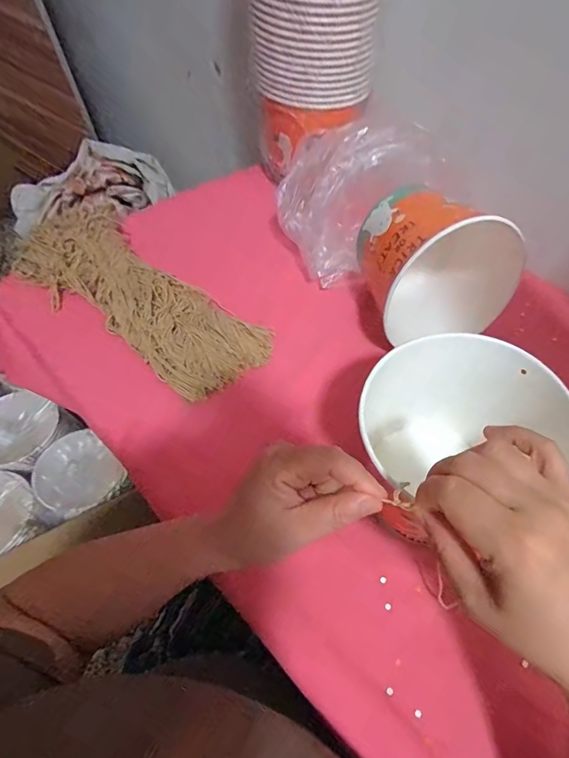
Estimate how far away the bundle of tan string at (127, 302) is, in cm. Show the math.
Endpoints: (37, 225), (243, 374)
Physical size ≈ 31.7 cm
Size in pixels = sqrt((243 - 37)^2 + (374 - 225)^2) = 254 px
Focal length ≈ 390 px
Depth = focal length * physical size / size in pixels = 390 * 31.7 / 254 = 48.7 cm
